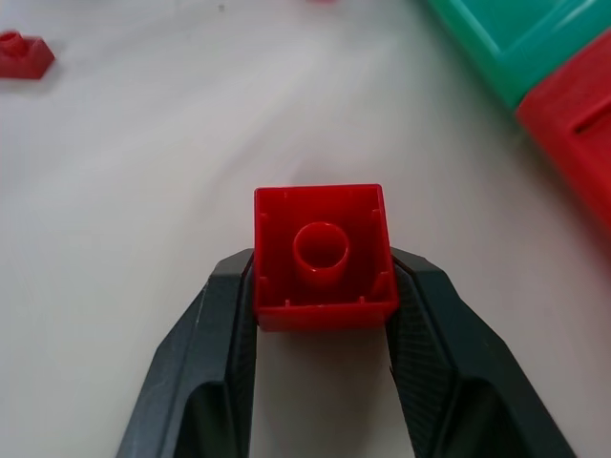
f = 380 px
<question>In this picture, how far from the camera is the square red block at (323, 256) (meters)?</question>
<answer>0.088m.</answer>
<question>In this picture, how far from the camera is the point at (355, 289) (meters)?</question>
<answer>0.086m.</answer>
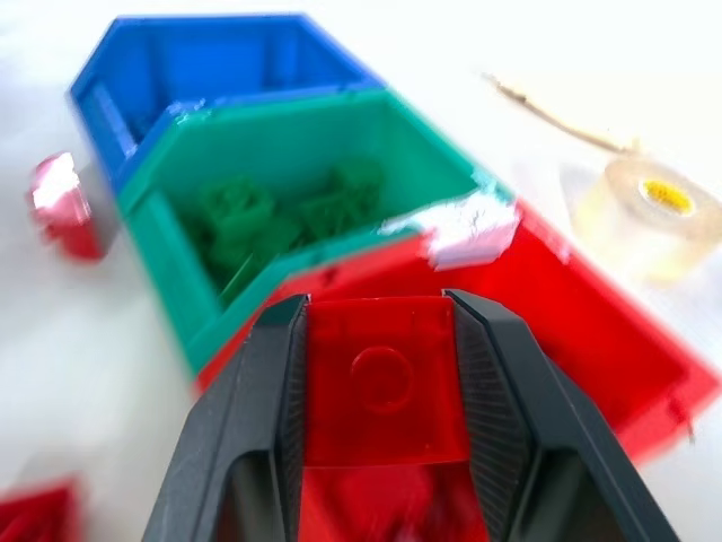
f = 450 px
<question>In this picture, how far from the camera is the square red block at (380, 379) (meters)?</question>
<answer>0.089m.</answer>
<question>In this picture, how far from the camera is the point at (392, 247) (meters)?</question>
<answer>0.184m.</answer>
